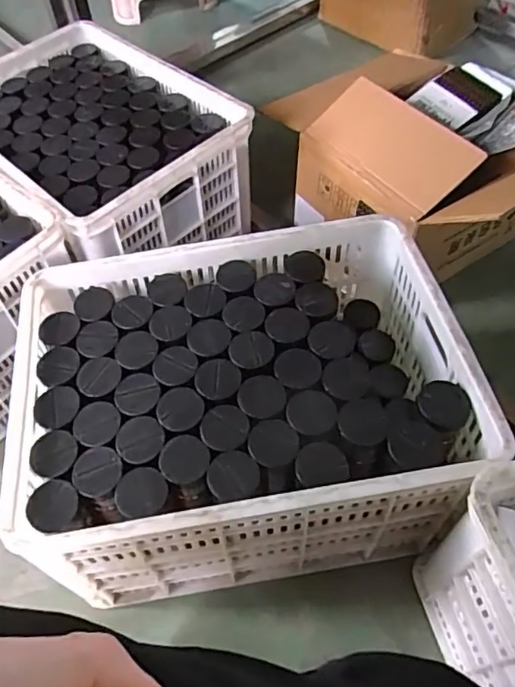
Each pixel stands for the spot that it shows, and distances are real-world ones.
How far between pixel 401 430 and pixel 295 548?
239 millimetres

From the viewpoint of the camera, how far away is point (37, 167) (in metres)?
1.025

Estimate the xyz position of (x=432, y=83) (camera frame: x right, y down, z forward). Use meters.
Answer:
(0.353, -0.526, 1.125)

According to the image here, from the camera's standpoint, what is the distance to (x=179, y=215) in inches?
42.33

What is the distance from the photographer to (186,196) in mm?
1049

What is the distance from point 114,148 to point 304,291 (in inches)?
20.22

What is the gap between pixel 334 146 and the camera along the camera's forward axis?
3.461 feet

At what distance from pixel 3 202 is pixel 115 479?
23.68 inches

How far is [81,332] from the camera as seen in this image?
0.815 meters

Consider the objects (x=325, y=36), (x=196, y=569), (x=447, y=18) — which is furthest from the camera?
(x=325, y=36)

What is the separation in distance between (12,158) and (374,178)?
2.247 feet

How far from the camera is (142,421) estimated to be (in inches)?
28.88

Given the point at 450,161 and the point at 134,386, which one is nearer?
the point at 134,386

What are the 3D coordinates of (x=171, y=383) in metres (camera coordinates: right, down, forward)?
(-0.119, 0.054, 0.766)

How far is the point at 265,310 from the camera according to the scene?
0.828 meters

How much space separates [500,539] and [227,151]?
0.766m

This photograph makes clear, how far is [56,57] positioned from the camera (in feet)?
4.045

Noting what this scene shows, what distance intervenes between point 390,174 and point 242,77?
0.932m

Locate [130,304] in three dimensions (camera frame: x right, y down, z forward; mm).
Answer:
(-198, -60, 853)

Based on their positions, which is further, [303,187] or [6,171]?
[303,187]

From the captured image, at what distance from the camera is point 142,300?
85.7cm

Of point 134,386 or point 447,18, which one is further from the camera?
point 447,18

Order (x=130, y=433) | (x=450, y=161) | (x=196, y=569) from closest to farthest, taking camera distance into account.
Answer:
(x=130, y=433), (x=196, y=569), (x=450, y=161)
